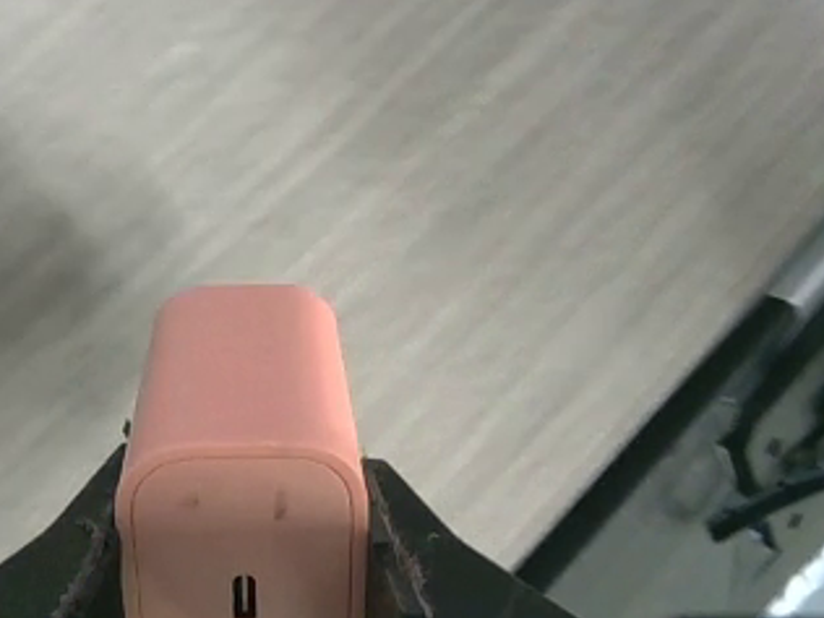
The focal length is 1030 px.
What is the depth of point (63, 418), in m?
0.176
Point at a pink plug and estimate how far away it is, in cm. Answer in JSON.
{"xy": [243, 379], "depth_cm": 12.0}
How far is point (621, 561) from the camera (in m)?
0.294
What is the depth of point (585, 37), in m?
0.217
